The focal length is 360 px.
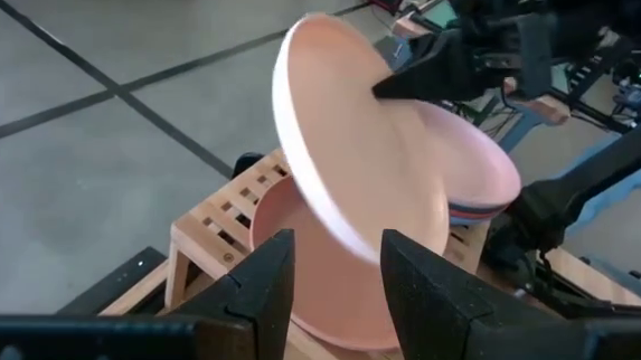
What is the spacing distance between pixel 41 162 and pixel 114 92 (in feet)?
1.96

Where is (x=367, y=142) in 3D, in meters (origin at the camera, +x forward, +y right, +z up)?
(0.287, 0.037, 0.029)

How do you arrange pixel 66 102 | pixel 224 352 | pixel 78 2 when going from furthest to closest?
1. pixel 78 2
2. pixel 66 102
3. pixel 224 352

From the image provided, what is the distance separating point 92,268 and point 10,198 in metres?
0.43

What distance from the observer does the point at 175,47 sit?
2375 millimetres

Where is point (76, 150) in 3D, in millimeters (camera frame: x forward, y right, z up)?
(1533, -1061, 129)

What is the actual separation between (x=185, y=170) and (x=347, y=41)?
4.995 ft

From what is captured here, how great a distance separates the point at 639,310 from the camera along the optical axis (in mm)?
582

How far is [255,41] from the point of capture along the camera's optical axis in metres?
2.81

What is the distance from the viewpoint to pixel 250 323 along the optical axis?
5.4cm

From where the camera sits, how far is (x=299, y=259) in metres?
0.32

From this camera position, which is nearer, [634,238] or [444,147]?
[444,147]

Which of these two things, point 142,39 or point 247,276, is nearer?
point 247,276

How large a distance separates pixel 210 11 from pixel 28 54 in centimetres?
142.9

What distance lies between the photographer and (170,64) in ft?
7.30

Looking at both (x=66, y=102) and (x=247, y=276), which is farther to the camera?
(x=66, y=102)

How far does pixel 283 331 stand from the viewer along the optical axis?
8.3 cm

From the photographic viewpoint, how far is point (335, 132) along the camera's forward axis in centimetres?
25.9

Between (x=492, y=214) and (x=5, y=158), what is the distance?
1756 mm

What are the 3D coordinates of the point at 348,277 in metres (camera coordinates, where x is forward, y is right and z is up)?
(0.326, 0.025, -0.088)

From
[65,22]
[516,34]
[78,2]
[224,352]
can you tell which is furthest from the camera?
[78,2]

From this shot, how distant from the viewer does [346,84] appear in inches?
11.45

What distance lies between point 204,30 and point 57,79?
115.1 centimetres
